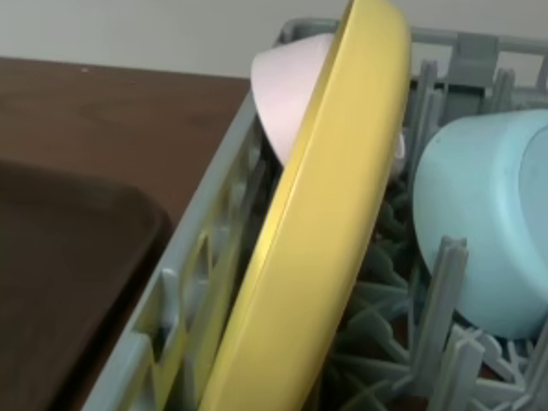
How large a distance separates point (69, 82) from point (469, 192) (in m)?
0.444

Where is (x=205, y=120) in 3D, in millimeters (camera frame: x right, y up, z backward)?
(-61, 76, -531)

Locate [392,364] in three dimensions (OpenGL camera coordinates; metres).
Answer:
(0.057, -0.076, -0.296)

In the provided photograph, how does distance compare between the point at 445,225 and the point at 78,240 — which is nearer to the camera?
the point at 445,225

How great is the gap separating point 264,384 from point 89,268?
0.240 meters

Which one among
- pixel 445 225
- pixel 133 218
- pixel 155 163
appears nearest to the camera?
pixel 445 225

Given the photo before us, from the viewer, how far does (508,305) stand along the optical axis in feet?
0.915

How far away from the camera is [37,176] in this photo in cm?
42.8

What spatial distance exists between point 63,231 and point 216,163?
15.5 cm

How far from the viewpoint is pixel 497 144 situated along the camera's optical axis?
27.3cm

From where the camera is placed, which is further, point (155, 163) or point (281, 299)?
point (155, 163)

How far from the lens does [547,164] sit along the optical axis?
10.85 inches

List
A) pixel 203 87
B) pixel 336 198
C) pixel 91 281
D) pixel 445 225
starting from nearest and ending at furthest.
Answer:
pixel 336 198
pixel 445 225
pixel 91 281
pixel 203 87

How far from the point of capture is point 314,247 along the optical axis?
138 millimetres

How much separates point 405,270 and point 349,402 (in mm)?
113

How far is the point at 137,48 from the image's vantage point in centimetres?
60.2

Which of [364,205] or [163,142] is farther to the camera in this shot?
[163,142]

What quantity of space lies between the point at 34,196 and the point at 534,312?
325mm

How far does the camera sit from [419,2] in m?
0.548

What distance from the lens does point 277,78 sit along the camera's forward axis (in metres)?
0.333

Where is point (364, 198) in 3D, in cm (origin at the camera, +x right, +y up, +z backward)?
(2.1, 0.2, -14.0)

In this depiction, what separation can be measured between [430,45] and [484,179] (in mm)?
229

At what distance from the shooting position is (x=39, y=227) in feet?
1.281
